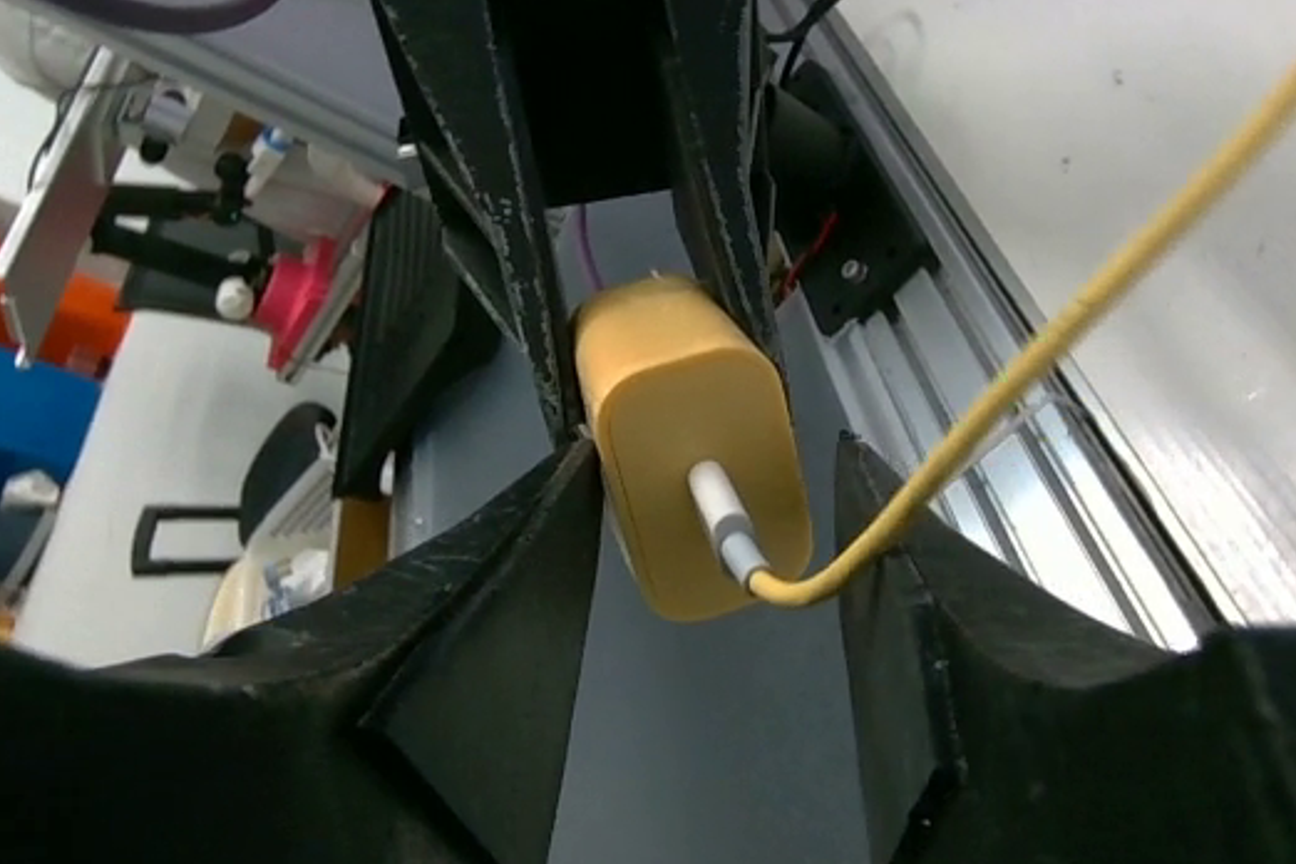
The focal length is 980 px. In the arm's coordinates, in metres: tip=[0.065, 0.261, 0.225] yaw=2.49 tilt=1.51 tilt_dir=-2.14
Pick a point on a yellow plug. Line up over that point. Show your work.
Yellow plug: at (684, 393)
Going straight down, the gripper lands at: (715, 458)
Error right in the image ≈ 0.010 m, after correcting for the viewing angle (in raw pixels, the point is left of the landing spot)
Error up in the image ≈ 0.001 m
Image right, in the arm's axes = (cos(yaw), sin(yaw)) = (cos(2.49), sin(2.49)) = (-0.795, 0.606)
Image up, in the arm's axes = (-sin(yaw), cos(yaw)) = (-0.606, -0.795)
Move = error right · image right + error up · image up = 0.010 · (-0.795, 0.606) + 0.001 · (-0.606, -0.795) = (-0.009, 0.005) m
Target = tip + move = (0.065, 0.261) + (-0.009, 0.005) = (0.056, 0.266) m
Distance to move = √((-0.009)² + 0.005²) = 0.010 m
Lined up to begin with (within 0.02 m)? 0.010 < 0.02, so yes
